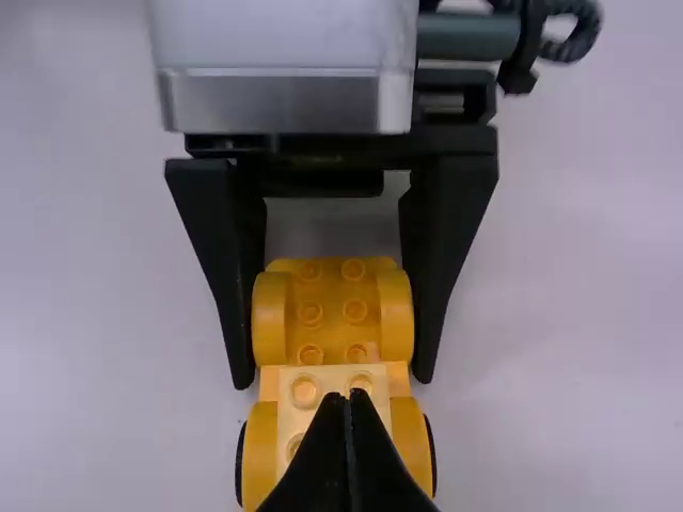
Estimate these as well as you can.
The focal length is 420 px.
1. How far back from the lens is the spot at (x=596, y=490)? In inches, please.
I'd estimate 6 inches.
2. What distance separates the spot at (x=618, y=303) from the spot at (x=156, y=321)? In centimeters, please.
Around 19 centimeters.
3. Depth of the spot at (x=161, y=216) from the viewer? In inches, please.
Around 8 inches.
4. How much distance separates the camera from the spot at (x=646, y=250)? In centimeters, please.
Looks like 18 centimeters.
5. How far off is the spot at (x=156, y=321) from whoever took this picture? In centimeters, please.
Roughly 17 centimeters from the viewpoint.
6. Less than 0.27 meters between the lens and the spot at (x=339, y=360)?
Yep
